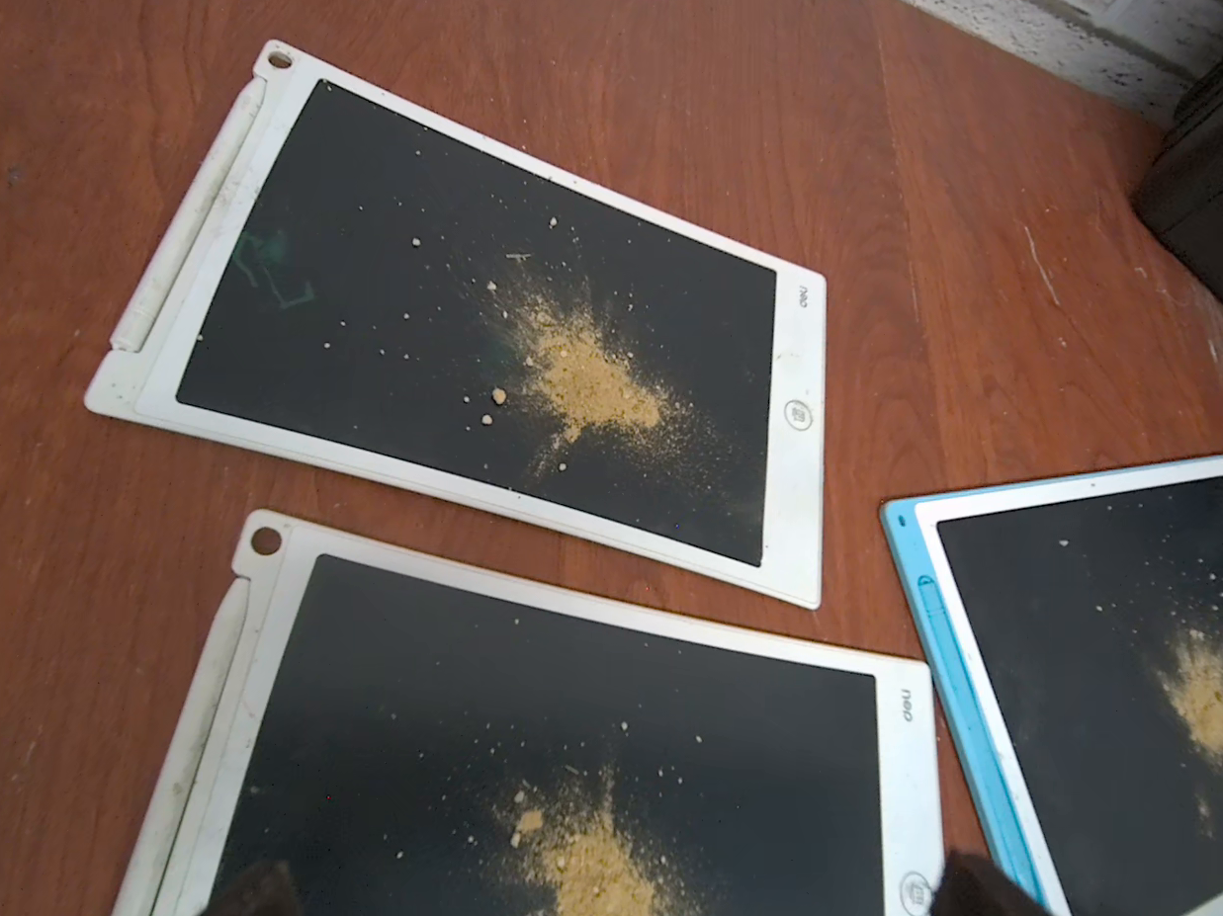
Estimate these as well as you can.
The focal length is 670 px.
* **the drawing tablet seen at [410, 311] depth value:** 24.0 centimetres.
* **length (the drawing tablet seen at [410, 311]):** 25.1 centimetres.
